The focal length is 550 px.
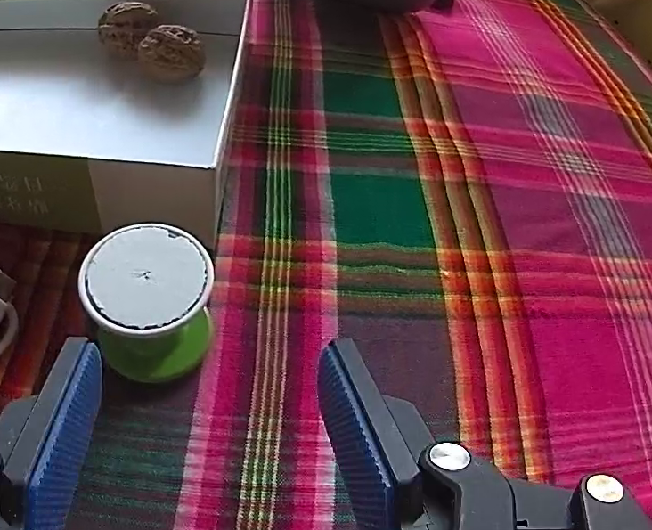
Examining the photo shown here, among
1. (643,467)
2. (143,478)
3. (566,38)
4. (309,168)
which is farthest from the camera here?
(566,38)

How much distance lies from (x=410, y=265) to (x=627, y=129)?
184mm

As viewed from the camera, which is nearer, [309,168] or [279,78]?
[309,168]

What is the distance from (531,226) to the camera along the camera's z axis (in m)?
0.207

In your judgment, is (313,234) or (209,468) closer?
(209,468)

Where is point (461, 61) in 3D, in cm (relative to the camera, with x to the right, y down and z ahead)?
(7.9, -10.9, 28.2)

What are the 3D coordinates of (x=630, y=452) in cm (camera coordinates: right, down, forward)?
(10.1, 6.1, 15.1)

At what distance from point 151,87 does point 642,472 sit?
244 mm

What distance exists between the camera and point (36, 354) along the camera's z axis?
14.2cm

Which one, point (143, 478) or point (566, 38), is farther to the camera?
point (566, 38)

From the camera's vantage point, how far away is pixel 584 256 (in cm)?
20.1

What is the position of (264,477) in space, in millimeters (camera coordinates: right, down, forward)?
(-14, 55, 134)

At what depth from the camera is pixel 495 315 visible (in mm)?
177

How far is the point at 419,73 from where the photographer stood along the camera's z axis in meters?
0.263

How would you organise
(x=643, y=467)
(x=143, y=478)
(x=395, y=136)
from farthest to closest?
(x=395, y=136) > (x=643, y=467) > (x=143, y=478)

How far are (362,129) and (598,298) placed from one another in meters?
0.120

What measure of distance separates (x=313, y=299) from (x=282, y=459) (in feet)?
0.171

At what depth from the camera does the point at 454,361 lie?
0.539ft

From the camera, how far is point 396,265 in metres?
0.184

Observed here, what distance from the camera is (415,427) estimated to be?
0.092 m

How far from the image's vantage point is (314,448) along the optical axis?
141mm

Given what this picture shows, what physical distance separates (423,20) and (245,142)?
0.169 m

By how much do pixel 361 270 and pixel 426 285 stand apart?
0.074 feet
